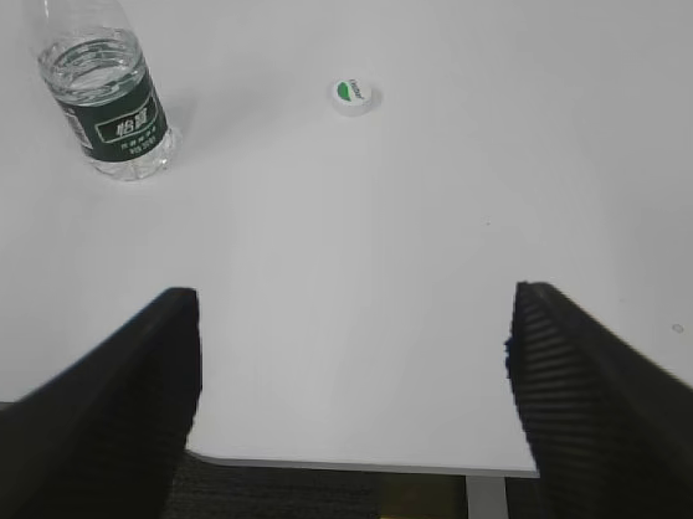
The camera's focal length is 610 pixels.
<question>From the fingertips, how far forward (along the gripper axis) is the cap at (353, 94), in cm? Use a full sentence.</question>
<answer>Depth-wise, along the approach, the cap at (353, 94) lies in front of the fingers by 35.2 centimeters.</answer>
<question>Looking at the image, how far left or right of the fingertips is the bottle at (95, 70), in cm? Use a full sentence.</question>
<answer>The arm's lateral step to align the jaws with the bottle at (95, 70) is 14.7 centimeters to the left.</answer>
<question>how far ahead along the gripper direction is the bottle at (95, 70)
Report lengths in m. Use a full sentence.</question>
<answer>In the gripper's forward direction, the gap from the tips to the bottle at (95, 70) measures 0.258 meters.</answer>
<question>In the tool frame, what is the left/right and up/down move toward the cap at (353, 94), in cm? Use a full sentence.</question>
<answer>The in-plane displacement from the gripper axis to the cap at (353, 94) amounts to 0.2 centimeters to the right and 4.2 centimeters down.</answer>
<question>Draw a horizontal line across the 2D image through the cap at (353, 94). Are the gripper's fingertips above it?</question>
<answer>No.</answer>
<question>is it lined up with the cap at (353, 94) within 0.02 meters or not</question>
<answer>no</answer>
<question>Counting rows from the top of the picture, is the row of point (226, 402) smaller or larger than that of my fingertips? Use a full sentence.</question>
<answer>The row number is larger for point (226, 402).</answer>
